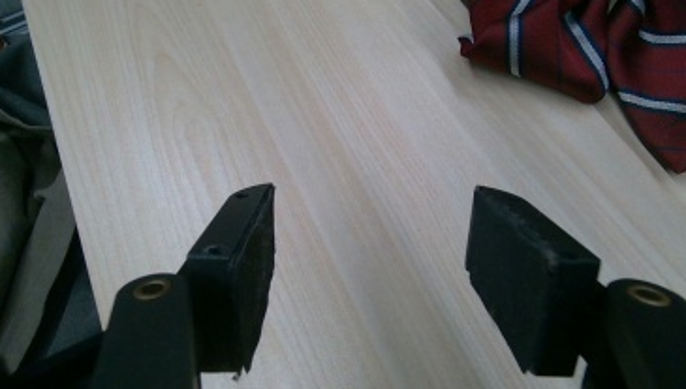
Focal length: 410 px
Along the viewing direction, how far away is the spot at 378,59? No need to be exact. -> 21 cm
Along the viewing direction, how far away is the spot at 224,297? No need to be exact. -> 7 cm
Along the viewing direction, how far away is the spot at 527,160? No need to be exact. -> 19 cm
